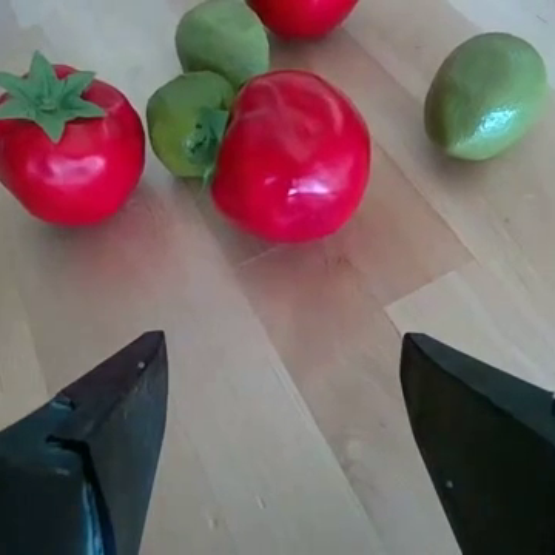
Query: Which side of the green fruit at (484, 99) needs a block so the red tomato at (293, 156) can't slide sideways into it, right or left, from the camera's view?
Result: left
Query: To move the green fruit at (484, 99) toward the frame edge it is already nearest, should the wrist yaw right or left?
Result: left
